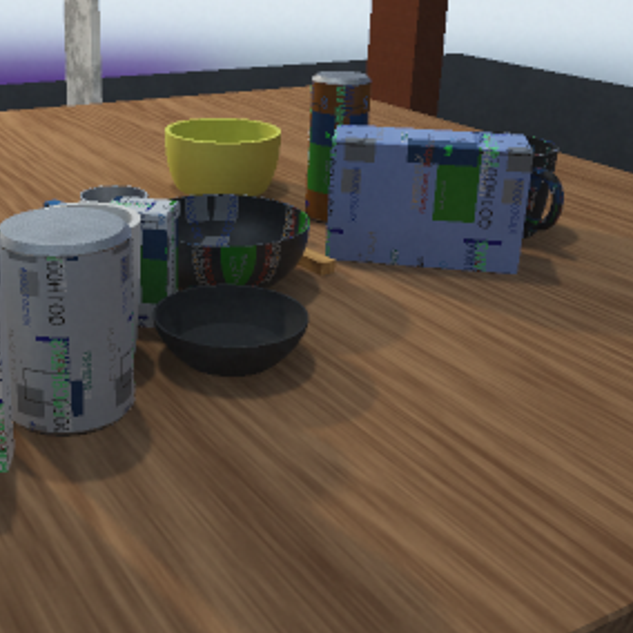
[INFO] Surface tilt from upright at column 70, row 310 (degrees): 0°
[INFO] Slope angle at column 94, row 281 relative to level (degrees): 90°
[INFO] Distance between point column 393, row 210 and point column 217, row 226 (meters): 0.144 metres
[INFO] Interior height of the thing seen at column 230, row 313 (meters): 0.023 metres
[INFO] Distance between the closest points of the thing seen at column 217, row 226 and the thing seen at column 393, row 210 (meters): 0.032 metres
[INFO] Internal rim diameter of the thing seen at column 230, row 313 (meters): 0.096 metres
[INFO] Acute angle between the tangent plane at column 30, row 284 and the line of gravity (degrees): 0°
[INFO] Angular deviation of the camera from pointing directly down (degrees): 66°
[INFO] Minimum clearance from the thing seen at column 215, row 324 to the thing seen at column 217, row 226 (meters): 0.021 metres
